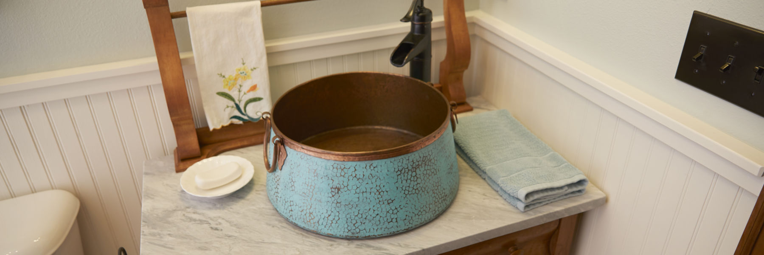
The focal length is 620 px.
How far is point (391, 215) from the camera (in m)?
1.07
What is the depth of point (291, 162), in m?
1.06
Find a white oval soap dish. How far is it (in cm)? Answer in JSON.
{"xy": [217, 176], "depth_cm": 120.5}
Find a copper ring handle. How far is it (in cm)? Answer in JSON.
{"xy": [276, 147], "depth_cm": 108.0}
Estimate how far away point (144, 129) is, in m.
1.35
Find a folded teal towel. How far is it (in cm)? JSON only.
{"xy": [516, 160], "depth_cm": 124.2}
